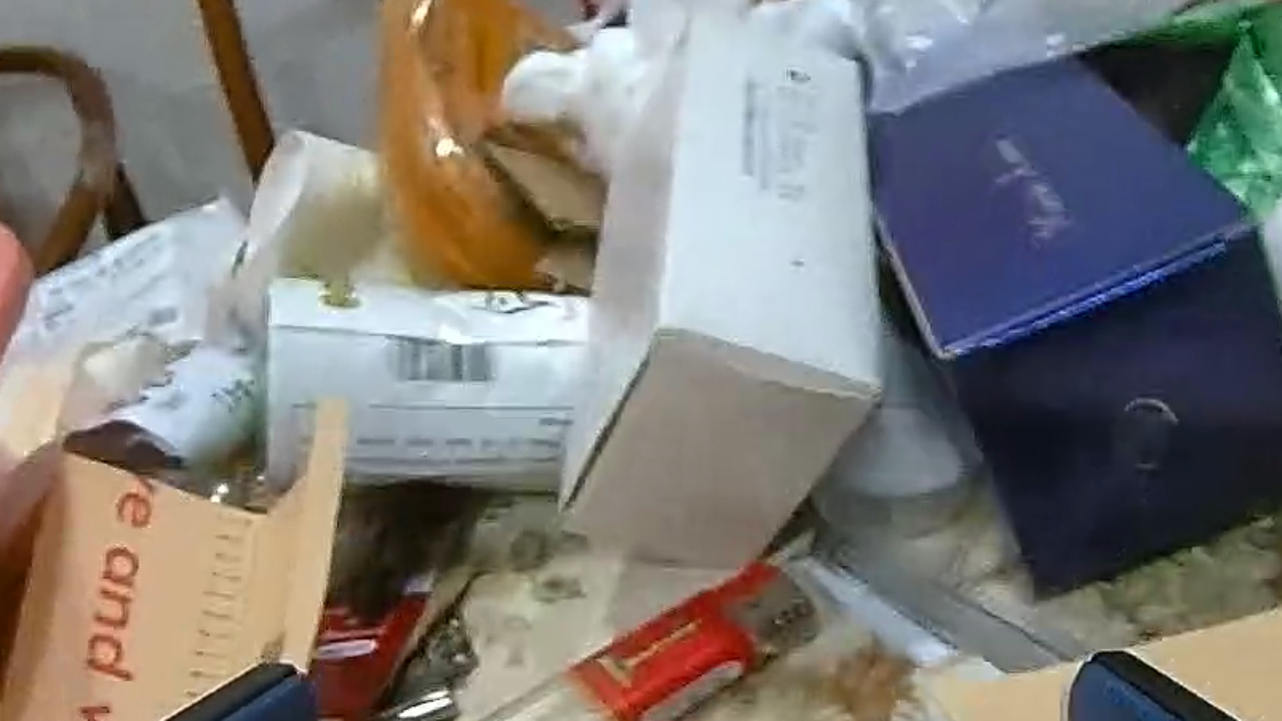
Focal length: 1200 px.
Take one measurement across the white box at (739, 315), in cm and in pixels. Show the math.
Actual size ≈ 12.0 cm
Endpoints: (699, 565), (783, 44)
Size in the image = √((783 − 699)² + (565 − 44)²) = 528 px
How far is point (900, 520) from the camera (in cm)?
24.7
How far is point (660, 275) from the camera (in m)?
0.21
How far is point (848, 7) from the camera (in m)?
0.32
